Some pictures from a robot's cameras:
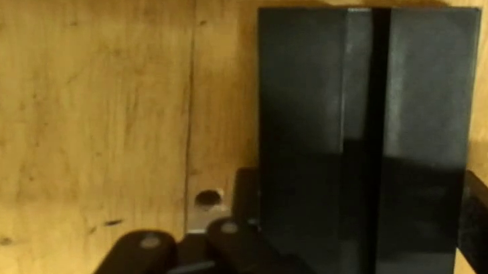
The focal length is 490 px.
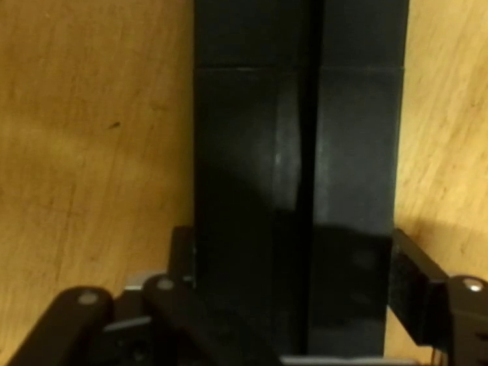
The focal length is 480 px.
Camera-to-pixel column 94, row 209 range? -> around 15.9 cm
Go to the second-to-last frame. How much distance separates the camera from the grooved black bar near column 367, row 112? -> around 15.1 cm
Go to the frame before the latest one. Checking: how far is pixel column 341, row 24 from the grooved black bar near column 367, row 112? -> around 3.0 cm
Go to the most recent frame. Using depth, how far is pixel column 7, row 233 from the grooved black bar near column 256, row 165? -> around 8.8 cm
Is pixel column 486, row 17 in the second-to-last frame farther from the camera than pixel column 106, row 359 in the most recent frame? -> yes
